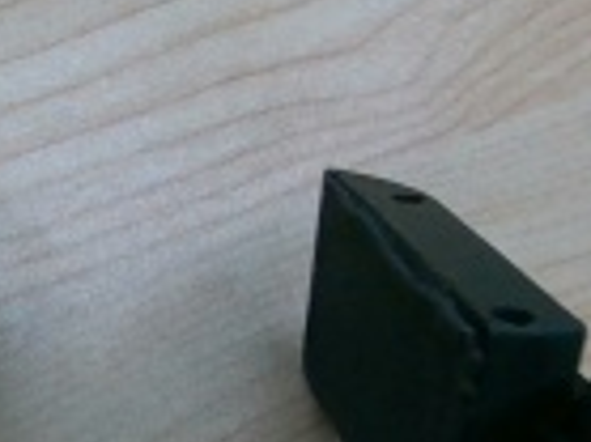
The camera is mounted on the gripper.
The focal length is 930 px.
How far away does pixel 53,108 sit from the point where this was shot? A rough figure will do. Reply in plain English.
The camera is 12 cm from pixel 53,108.
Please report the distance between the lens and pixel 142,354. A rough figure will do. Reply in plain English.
That's 11 cm.
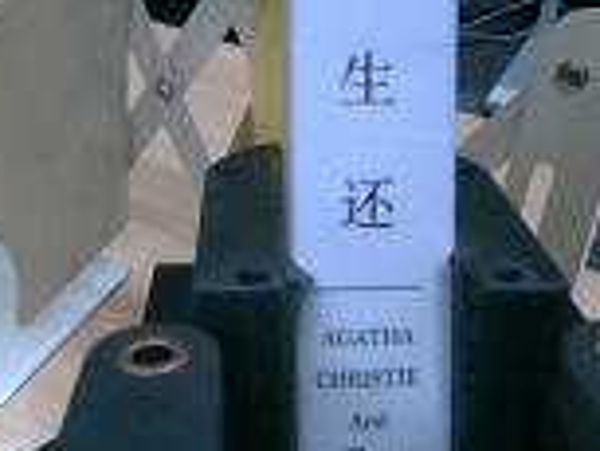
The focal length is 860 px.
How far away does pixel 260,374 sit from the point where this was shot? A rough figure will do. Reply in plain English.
The camera is 8 cm from pixel 260,374.
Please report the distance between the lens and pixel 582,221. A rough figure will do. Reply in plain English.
That's 27 cm.
